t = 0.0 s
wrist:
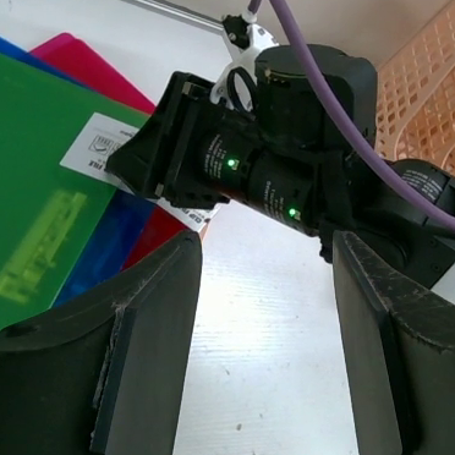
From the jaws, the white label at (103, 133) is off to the left as seen in the photo.
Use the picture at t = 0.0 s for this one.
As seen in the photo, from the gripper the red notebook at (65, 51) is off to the left.
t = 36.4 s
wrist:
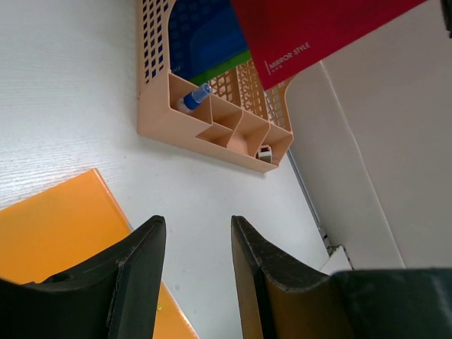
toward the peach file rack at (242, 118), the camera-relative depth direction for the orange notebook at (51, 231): farther
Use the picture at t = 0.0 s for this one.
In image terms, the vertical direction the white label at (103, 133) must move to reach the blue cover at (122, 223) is down.
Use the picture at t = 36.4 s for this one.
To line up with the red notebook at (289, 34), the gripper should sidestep right.
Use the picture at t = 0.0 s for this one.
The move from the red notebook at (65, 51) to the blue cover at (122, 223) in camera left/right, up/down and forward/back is 8 cm right, 17 cm down and 7 cm back.
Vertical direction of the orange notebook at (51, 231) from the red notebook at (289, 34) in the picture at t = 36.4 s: down
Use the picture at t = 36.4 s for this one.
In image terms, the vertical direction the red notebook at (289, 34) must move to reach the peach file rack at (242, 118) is down.
